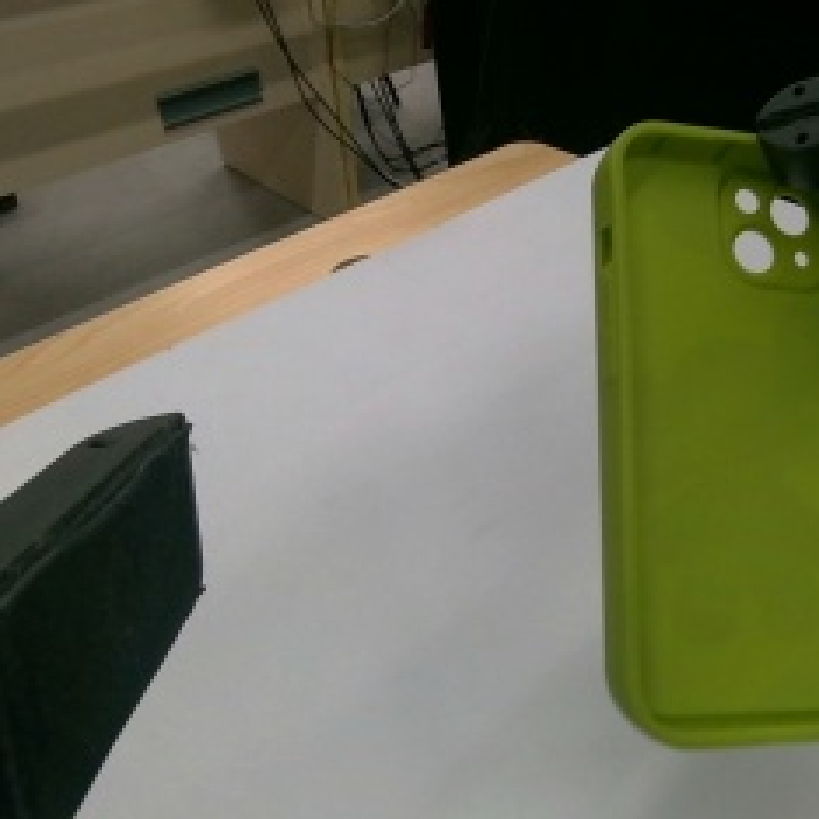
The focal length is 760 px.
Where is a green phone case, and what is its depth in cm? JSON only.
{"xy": [761, 638], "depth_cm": 18.4}
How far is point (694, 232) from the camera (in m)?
0.205
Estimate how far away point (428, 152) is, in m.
1.968
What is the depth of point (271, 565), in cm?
31.2
